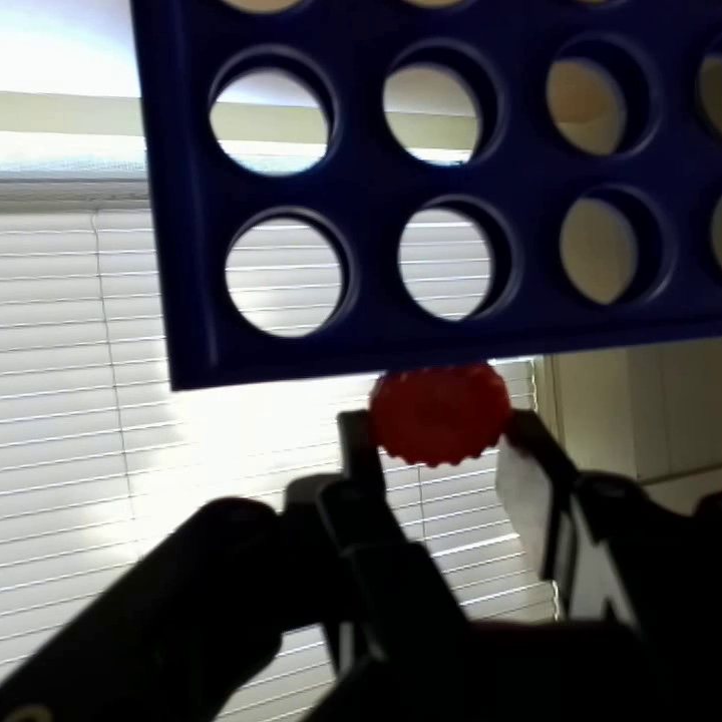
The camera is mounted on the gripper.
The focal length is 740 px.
Q: How long is the red ridged disc near (437, 414) at its longest point?
A: 31 millimeters
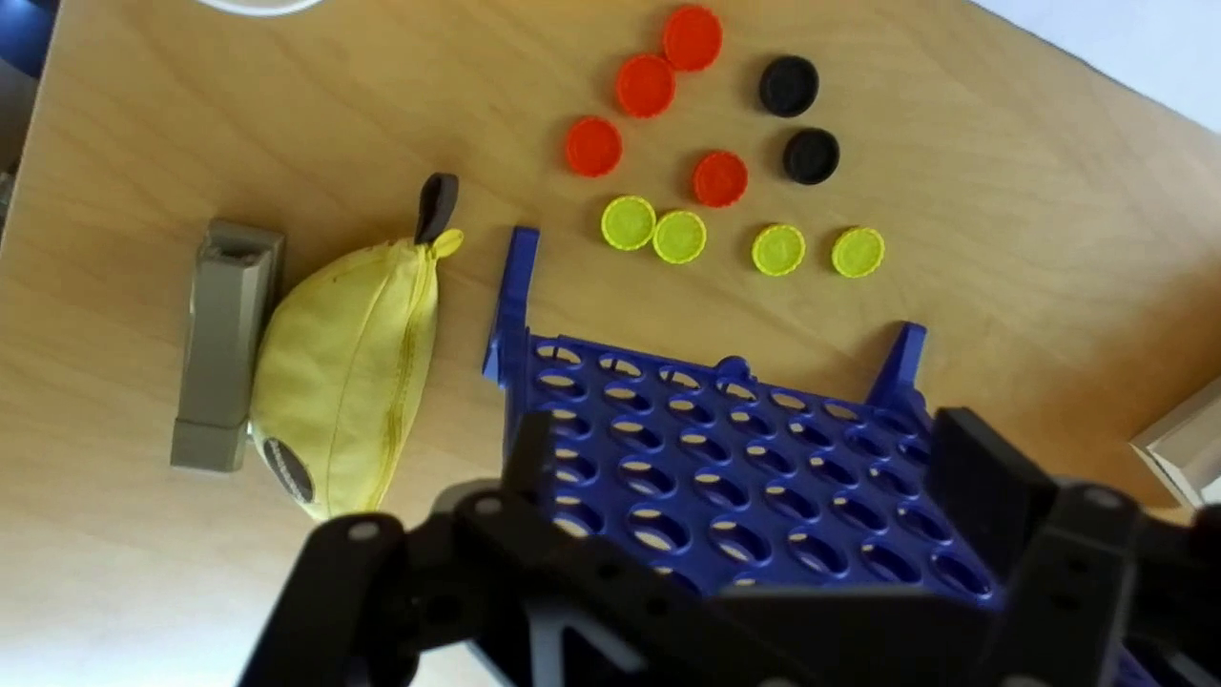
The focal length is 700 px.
Q: How long is the grey-brown block near (218, 353) at its longest point?
A: 140 millimeters
